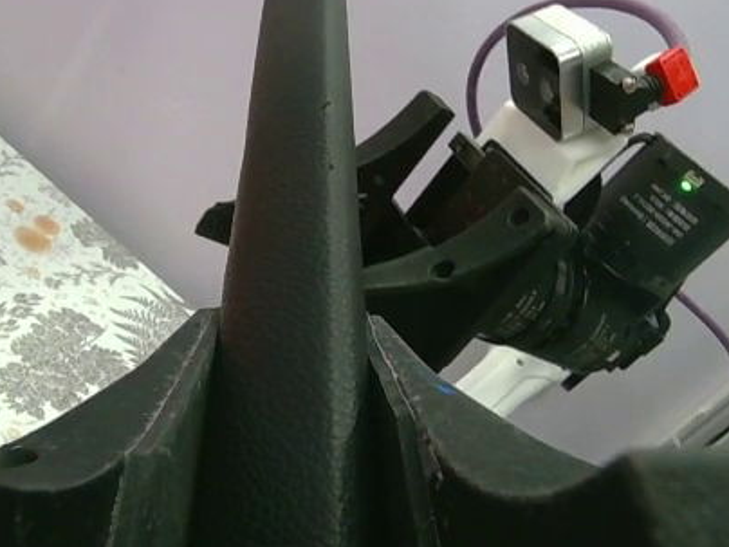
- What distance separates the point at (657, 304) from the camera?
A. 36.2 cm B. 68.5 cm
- A
